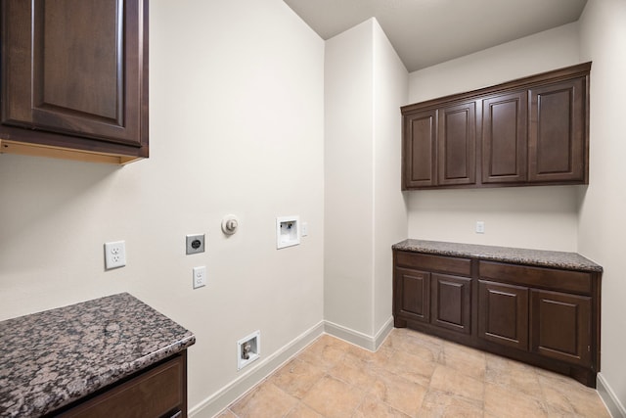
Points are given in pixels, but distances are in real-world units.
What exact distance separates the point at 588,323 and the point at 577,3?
8.25 feet

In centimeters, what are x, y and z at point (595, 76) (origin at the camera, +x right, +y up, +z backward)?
(214, 100, -194)

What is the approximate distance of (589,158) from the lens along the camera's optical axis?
6.69 ft

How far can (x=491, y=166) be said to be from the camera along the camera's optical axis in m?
2.45

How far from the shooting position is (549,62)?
7.97 feet

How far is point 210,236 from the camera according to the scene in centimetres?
161

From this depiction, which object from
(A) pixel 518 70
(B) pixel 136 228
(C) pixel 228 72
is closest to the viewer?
(B) pixel 136 228

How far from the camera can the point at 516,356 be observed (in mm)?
2162

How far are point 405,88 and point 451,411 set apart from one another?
10.2 ft

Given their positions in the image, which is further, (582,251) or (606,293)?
(582,251)

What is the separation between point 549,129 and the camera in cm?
220

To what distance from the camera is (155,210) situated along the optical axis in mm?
1353

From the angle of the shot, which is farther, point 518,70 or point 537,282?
point 518,70

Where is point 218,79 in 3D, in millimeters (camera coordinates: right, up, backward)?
(-599, 819, -1624)

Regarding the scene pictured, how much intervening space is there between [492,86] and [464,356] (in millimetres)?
2467

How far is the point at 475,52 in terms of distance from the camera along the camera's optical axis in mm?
2766

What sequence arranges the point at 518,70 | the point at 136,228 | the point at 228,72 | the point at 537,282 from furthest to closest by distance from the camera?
the point at 518,70, the point at 537,282, the point at 228,72, the point at 136,228

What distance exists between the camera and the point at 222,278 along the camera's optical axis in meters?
1.67

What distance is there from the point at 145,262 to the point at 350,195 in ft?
5.61

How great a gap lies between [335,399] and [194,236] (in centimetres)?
145

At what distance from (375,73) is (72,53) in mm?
2106

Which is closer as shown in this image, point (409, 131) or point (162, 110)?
point (162, 110)

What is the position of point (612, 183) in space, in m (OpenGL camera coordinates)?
(1.96, 0.17, -1.68)
